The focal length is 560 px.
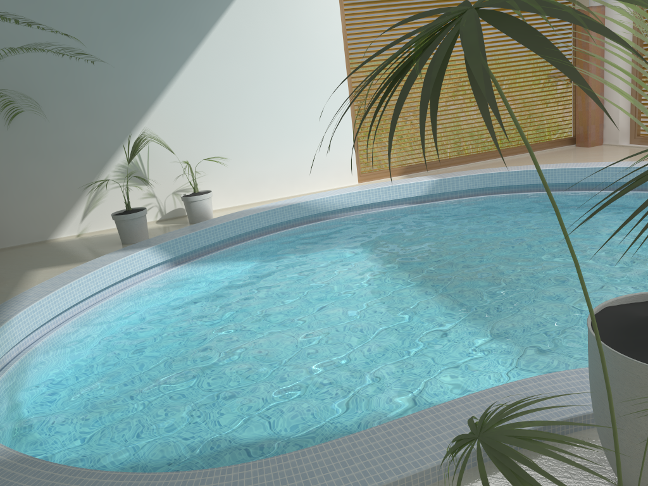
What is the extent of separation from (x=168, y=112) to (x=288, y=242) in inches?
97.5

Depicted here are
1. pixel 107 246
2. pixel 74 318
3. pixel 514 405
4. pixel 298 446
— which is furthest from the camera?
pixel 107 246

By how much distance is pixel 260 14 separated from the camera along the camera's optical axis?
7577 mm

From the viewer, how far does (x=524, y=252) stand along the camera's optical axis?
5481 mm

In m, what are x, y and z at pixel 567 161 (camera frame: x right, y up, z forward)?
(3.65, 1.23, 8.42)

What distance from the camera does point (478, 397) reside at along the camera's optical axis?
2.60 meters

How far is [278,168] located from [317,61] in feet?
5.28

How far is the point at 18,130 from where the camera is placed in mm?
7001

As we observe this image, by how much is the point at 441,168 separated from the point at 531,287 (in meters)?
4.78

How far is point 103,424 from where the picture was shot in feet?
11.1

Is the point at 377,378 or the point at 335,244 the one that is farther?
the point at 335,244

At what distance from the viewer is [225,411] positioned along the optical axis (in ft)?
11.0

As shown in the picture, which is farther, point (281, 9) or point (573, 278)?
point (281, 9)

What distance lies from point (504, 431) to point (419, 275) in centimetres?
397

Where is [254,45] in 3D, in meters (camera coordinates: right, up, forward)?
(-0.95, 2.68, 7.64)

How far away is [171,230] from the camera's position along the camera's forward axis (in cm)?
714

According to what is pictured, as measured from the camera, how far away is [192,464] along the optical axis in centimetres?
292

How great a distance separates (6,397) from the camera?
3.89 meters

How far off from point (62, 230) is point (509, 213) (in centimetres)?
578

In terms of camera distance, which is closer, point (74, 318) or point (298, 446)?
point (298, 446)

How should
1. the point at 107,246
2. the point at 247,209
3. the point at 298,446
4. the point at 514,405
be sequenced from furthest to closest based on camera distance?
the point at 247,209 > the point at 107,246 > the point at 298,446 > the point at 514,405

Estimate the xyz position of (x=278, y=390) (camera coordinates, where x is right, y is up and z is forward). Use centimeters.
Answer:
(-29, -93, 354)

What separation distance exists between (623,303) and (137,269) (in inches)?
195
